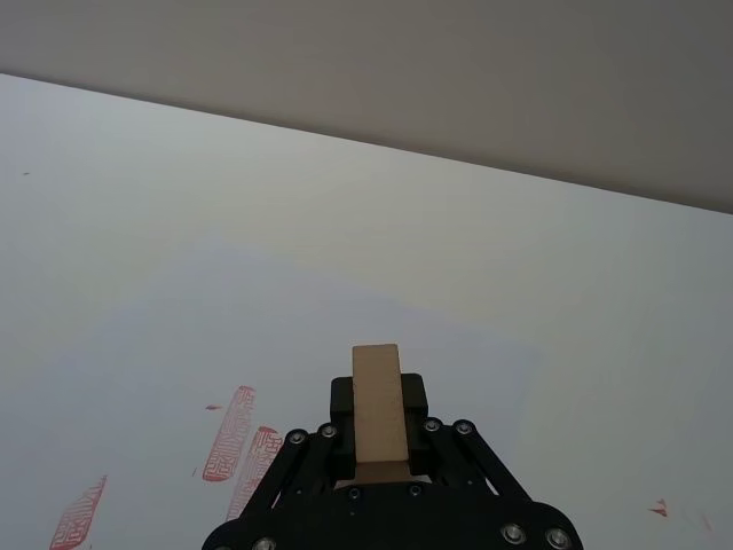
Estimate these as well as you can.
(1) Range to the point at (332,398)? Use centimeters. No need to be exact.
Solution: About 16 cm from the camera.
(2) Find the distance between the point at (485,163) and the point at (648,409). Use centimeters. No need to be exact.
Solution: Somewhere around 21 cm.
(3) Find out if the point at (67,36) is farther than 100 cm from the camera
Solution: No
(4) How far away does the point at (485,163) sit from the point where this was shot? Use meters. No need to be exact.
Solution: Around 0.34 m.
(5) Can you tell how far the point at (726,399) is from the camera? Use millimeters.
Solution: It's about 193 mm away.
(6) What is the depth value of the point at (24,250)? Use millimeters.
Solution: That's 269 mm.
